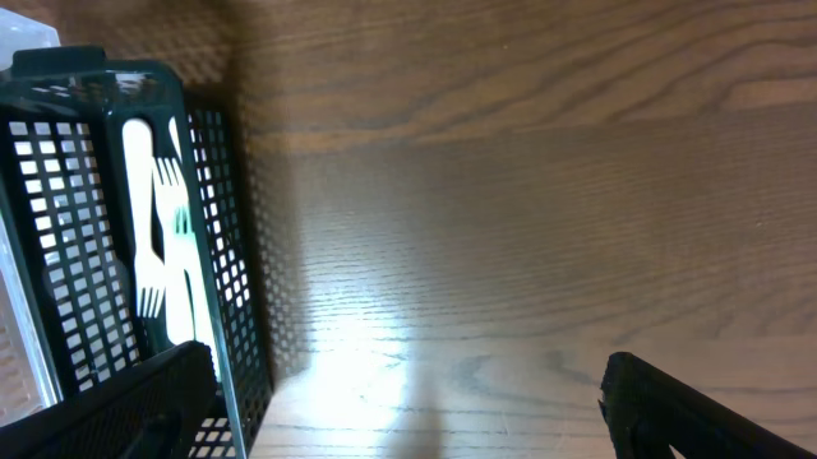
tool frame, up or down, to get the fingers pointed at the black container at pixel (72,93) up
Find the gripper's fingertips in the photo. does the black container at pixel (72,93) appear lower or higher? higher
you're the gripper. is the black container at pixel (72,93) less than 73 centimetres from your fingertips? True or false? true
